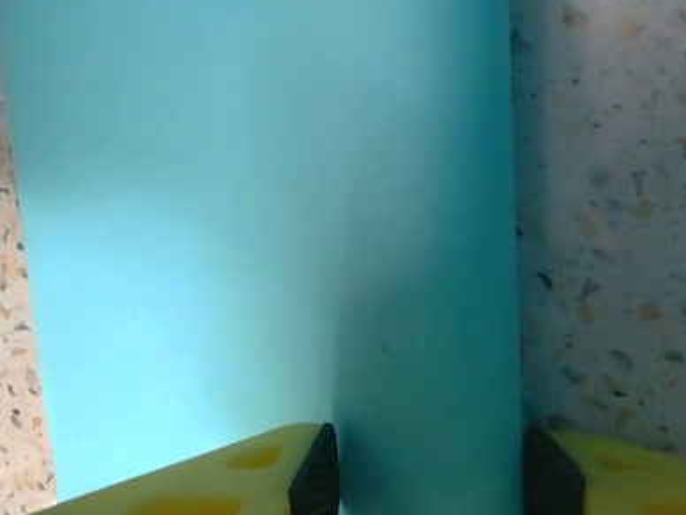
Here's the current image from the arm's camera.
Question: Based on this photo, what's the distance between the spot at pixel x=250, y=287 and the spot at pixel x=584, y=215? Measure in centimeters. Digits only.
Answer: 5.0

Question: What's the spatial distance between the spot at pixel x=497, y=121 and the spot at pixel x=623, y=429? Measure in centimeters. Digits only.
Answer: 4.2

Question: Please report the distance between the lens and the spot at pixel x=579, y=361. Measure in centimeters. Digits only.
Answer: 8.6

